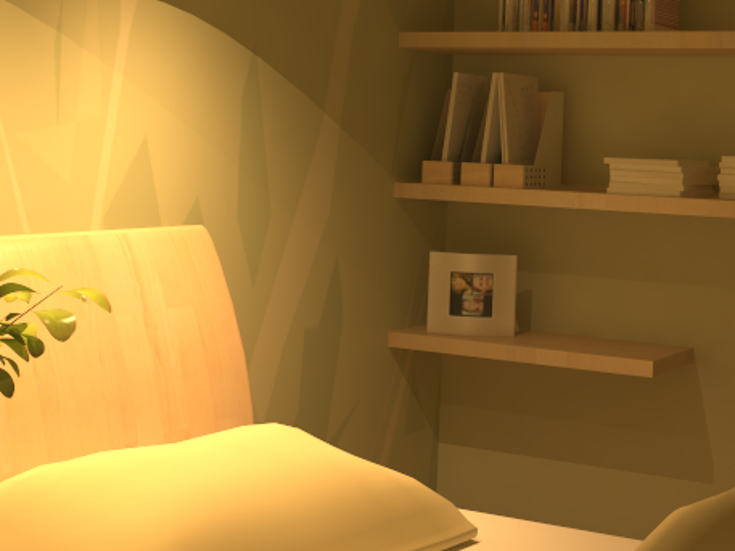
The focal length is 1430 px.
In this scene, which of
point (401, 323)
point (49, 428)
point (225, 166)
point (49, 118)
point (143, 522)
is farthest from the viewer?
point (401, 323)

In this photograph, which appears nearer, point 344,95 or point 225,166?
point 225,166

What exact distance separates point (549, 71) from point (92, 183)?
1.51 meters

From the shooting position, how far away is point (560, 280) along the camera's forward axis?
3.88 meters

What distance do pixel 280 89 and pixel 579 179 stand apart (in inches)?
37.1

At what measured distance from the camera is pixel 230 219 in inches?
126

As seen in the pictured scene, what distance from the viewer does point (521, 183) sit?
143 inches

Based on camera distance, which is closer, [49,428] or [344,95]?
[49,428]

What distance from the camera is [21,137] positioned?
2.66m

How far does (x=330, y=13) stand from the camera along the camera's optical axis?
3.48 metres

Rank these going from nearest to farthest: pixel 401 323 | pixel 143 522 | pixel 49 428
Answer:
pixel 143 522
pixel 49 428
pixel 401 323

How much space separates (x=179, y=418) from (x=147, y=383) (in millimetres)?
110

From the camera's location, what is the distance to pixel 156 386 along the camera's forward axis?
2.78 metres

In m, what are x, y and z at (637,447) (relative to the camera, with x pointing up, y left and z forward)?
(-0.46, -0.72, 3.80)

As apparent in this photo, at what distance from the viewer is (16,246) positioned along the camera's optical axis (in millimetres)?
2588

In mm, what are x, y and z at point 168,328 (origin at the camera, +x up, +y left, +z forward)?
(-102, 388, 2839)

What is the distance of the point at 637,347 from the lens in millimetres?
3661

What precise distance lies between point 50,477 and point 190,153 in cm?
99

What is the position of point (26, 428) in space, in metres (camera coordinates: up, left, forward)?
(-0.26, 0.57, 2.49)

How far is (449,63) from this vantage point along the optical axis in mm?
4000

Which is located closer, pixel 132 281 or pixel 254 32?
pixel 132 281

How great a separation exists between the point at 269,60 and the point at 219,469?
1240mm

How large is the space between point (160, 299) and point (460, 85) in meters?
1.24
